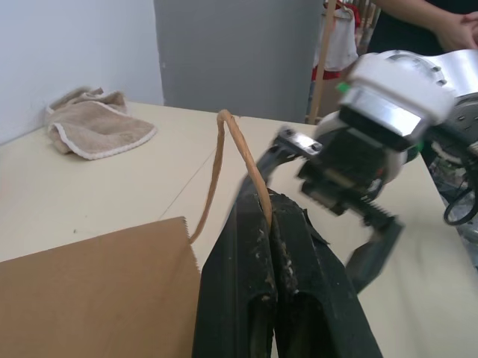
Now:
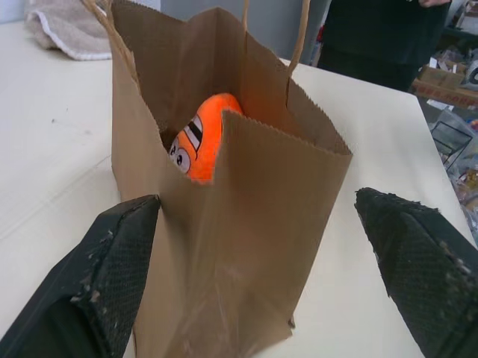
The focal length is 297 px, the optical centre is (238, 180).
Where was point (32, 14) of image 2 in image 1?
[51, 126]
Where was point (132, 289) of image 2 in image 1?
on the gripper
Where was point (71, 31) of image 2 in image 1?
[84, 134]
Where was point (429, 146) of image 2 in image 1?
[434, 196]
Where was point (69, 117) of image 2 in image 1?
[88, 224]
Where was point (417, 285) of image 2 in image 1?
on the gripper
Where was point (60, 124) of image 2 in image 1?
[81, 234]
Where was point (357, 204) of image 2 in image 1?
on the gripper
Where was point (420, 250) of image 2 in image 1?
on the gripper
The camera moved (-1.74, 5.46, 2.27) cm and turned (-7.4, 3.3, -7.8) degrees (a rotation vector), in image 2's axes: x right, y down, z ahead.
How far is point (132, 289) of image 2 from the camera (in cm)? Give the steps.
Same point in image 1: it moves with the camera, so can't triangulate
Depth by eye ≈ 7.5 cm
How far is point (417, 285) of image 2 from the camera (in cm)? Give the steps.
Same point in image 1: it moves with the camera, so can't triangulate
Depth by eye ≈ 7.0 cm
